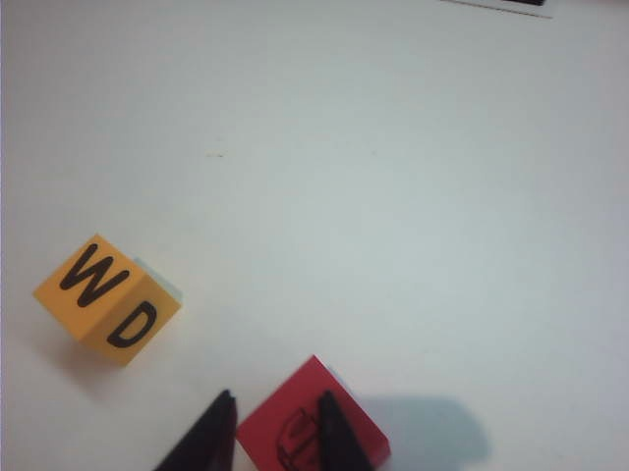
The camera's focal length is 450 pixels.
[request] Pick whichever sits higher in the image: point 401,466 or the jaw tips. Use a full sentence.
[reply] The jaw tips are higher in the image.
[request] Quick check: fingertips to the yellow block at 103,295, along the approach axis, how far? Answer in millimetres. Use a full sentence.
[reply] The fingertips would draw even with the yellow block at 103,295 after a forward move of 136 millimetres.
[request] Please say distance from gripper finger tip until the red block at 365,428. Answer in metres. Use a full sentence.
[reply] The red block at 365,428 sits 0.12 metres from the gripper's fingertips.
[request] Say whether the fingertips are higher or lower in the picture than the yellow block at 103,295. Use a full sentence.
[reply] In the picture, the fingertips appear lower than the yellow block at 103,295.
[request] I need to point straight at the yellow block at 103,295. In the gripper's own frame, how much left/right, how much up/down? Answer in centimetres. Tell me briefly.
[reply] Shift 12 centimetres left and 8 centimetres down.
